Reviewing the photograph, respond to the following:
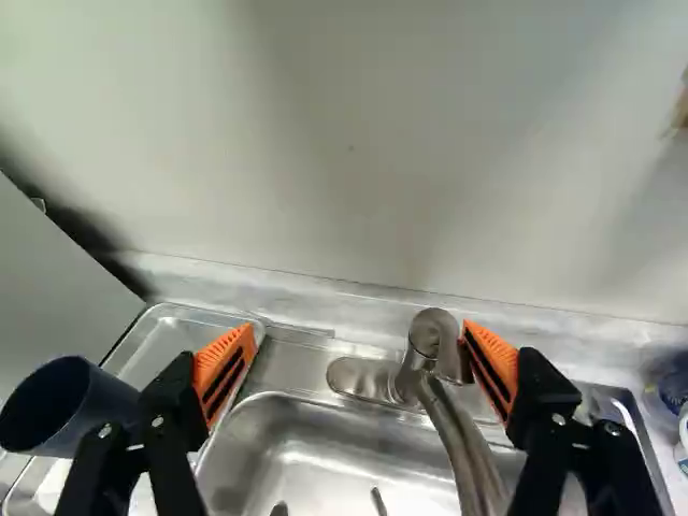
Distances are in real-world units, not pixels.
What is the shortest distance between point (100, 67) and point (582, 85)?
1.303 ft

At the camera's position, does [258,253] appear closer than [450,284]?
No

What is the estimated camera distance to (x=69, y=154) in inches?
12.39

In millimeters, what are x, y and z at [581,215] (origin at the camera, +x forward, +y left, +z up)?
(241, -216, 50)

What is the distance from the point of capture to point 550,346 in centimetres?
36.2

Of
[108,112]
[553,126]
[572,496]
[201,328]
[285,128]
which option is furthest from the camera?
[201,328]

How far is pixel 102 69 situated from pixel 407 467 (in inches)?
26.42

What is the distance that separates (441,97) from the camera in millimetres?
194

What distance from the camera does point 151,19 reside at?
0.19 metres

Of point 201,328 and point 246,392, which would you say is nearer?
point 246,392

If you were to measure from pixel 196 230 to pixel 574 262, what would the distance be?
1.610 feet

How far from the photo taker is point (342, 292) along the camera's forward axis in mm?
390

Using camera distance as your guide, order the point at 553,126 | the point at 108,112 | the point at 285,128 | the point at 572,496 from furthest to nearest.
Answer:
1. the point at 572,496
2. the point at 108,112
3. the point at 285,128
4. the point at 553,126

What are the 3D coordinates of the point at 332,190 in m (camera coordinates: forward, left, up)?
(0.278, 0.023, 0.083)

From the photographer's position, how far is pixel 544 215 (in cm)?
24.9

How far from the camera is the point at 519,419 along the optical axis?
0.11 meters

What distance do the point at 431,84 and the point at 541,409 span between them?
0.21m

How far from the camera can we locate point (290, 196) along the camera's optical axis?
29.5 centimetres

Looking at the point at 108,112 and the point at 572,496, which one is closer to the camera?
the point at 108,112

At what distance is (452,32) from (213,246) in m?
0.39

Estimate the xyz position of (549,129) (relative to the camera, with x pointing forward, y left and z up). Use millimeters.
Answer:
(194, -151, 106)

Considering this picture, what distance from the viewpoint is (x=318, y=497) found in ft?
1.49

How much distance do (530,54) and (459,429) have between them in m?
0.26
